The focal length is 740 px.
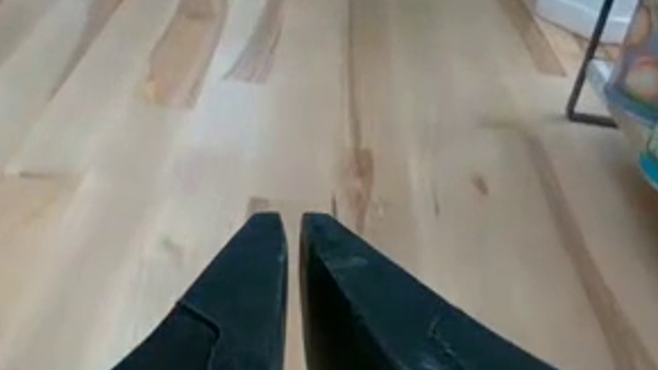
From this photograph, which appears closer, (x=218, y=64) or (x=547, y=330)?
(x=547, y=330)

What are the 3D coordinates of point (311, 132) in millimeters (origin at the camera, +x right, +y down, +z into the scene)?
(-12, -32, 451)

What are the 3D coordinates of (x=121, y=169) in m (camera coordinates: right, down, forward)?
(-0.111, -0.009, 0.387)

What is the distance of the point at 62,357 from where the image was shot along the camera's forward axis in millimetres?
279

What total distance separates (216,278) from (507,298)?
0.944ft

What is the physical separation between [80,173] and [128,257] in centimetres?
7.2

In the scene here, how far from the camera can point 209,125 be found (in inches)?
17.23

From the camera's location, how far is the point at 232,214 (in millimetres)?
371

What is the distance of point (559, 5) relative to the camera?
2.179 ft

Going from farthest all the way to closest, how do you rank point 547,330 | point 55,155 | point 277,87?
point 277,87
point 55,155
point 547,330

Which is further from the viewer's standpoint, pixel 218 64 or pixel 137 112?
pixel 218 64

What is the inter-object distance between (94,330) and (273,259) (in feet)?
0.75

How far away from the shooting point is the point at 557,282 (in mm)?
369

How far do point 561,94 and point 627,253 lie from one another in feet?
0.59

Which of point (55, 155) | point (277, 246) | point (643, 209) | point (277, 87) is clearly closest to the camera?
point (277, 246)

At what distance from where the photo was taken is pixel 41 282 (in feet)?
1.02

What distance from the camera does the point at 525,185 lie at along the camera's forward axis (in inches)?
17.25

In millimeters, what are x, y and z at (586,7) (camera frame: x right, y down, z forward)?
(214, -150, 644)

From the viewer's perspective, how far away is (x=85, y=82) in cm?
45.7

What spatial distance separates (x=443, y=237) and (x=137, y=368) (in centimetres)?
32.8

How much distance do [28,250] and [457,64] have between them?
1.158ft

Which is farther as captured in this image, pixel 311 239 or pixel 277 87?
pixel 277 87

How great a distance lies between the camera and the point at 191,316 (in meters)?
0.07
